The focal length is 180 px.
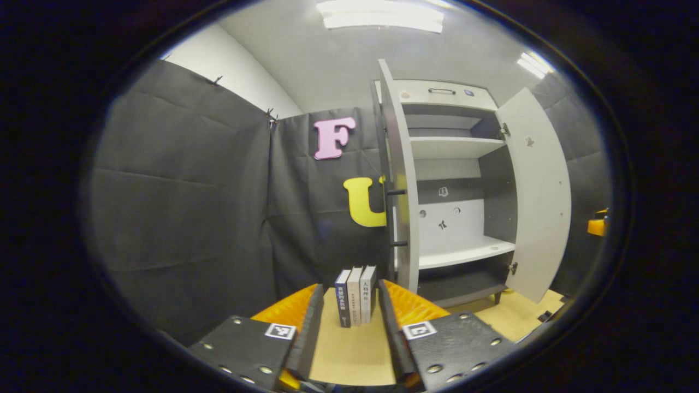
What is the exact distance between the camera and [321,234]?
0.609 m

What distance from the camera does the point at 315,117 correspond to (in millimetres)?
630

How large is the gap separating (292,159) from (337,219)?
0.315 metres

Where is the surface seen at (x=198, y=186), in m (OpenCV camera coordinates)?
(-0.541, -0.053, 0.458)

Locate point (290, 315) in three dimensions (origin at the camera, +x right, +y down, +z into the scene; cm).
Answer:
(-3.6, 8.2, 8.2)

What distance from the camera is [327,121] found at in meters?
0.626

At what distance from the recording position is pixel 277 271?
631mm

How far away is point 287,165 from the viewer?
633 mm

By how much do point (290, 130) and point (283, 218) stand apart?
0.404 m

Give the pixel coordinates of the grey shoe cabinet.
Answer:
[453,147]

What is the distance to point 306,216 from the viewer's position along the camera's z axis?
2.045 feet

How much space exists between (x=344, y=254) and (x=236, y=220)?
0.451 m

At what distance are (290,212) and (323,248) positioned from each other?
7.65 inches

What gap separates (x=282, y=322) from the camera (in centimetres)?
7.3

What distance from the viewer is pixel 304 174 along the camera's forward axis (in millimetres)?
626
